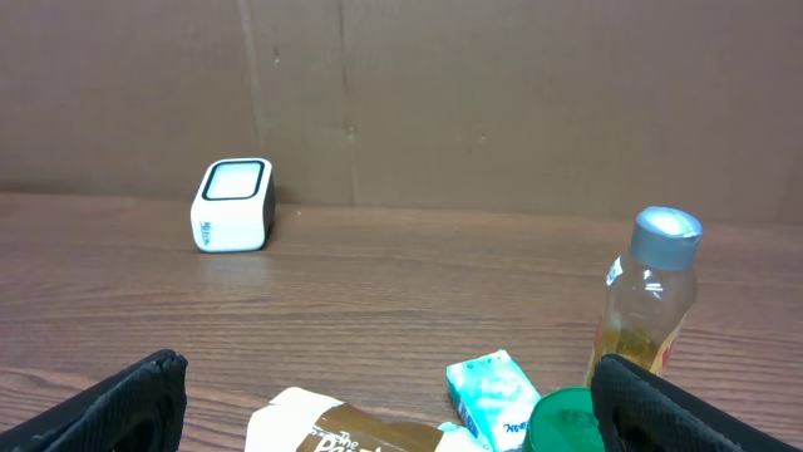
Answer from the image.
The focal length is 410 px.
Q1. how do i move the hand so it points straight at the packet located at 305,422, left/right and up/down
Report lengths in m. Answer in JSON. Positive means right and down.
A1. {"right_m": -0.055, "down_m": 0.135}

Q2. Give me the depth of the packet located at 305,422. Report lengths in m. Answer in JSON.
A2. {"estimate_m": 0.239}

